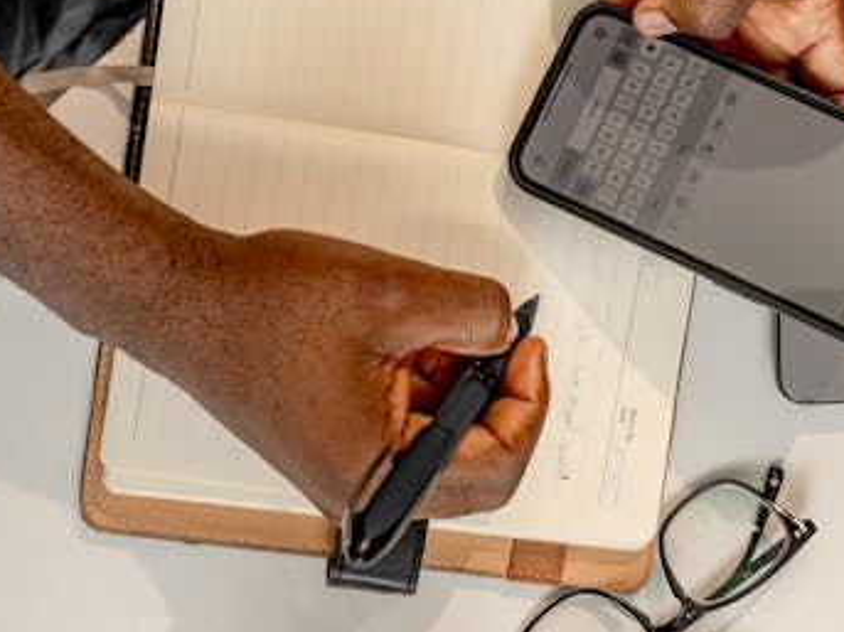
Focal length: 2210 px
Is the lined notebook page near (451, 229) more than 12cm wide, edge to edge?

yes

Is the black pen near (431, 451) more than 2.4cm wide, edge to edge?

no

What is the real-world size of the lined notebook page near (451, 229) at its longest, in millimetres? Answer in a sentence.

Measured end to end, the lined notebook page near (451, 229) is approximately 214mm.

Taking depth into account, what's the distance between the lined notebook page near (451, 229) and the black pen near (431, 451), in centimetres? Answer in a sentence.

Measured in 3D, the distance from the lined notebook page near (451, 229) to the black pen near (431, 451) is 11.2cm.

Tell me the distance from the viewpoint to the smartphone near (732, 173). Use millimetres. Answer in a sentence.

The distance between the lens and the smartphone near (732, 173) is 832mm.

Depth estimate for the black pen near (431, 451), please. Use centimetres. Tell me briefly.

The depth of the black pen near (431, 451) is 75.5cm.

